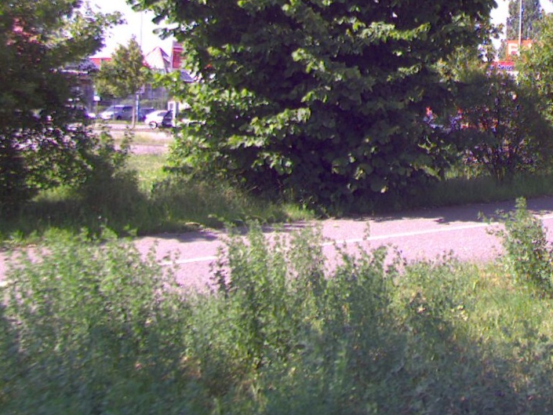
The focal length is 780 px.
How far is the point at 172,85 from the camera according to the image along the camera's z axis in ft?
39.5

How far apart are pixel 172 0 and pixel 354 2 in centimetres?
257

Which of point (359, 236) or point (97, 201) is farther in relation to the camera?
point (97, 201)

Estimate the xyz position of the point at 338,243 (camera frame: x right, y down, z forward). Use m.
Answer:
(0.68, 0.38, 8.49)

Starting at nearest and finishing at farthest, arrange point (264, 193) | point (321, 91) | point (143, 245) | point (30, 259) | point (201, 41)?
point (30, 259)
point (143, 245)
point (321, 91)
point (264, 193)
point (201, 41)

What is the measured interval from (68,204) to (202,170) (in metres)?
2.33

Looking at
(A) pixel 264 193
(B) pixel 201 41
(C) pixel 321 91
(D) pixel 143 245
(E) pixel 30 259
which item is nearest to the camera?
(E) pixel 30 259

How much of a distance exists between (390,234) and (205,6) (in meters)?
4.64

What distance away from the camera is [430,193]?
39.9 ft

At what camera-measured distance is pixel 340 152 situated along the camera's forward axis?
11.1m

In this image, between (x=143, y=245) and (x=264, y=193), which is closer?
(x=143, y=245)

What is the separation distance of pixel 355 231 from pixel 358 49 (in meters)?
3.80

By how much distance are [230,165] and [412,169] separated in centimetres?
309

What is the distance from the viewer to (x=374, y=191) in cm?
1146

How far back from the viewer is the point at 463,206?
1171 cm

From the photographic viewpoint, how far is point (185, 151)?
12368 mm

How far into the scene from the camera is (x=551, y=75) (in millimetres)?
16187

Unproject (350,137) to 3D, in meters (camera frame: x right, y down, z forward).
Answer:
(1.06, -0.95, 11.08)

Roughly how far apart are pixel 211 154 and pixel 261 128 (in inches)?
52.1

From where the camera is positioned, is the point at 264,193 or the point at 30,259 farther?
the point at 264,193

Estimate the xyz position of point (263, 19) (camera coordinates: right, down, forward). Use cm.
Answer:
(-18, -268, 1149)

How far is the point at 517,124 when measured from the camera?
1460 centimetres

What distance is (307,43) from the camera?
10.5 meters
